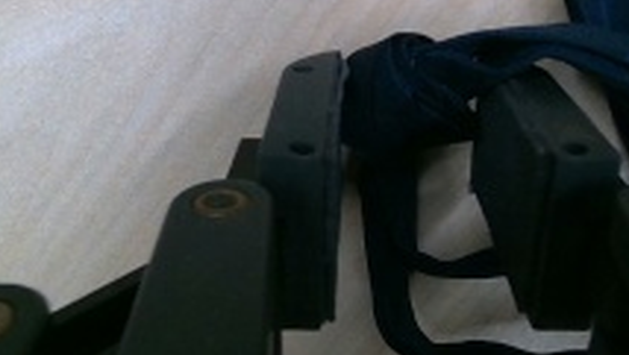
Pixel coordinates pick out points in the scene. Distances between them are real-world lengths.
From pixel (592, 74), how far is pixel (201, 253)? It comes to 63 millimetres.
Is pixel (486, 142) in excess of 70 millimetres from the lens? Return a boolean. true
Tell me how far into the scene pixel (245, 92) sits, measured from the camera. Close to 116 millimetres.
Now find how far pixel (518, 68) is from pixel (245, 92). They're about 49 millimetres apart.
